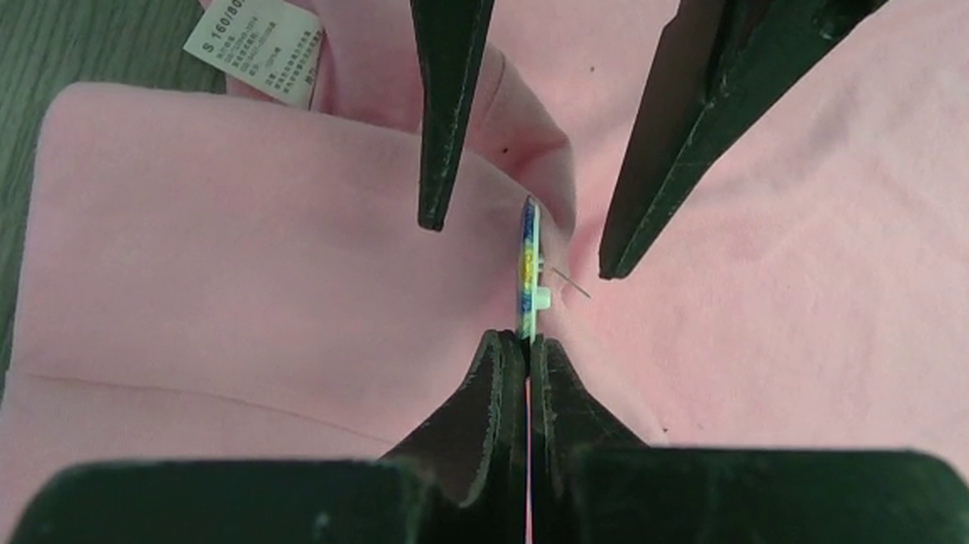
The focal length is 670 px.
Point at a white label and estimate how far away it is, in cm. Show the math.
Pixel: (252, 36)
Edges: (209, 9), (316, 66)
Size in pixels = √((316 − 209)² + (66 − 9)²) = 121 px
Physical size ≈ 3.7 cm
Depth = focal length × physical size / size in pixels = 670 × 3.7 / 121 = 20.5 cm
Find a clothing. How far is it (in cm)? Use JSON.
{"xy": [863, 282], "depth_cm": 29.7}
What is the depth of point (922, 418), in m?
0.30
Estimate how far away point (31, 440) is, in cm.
17.7
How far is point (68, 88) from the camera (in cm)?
18.9
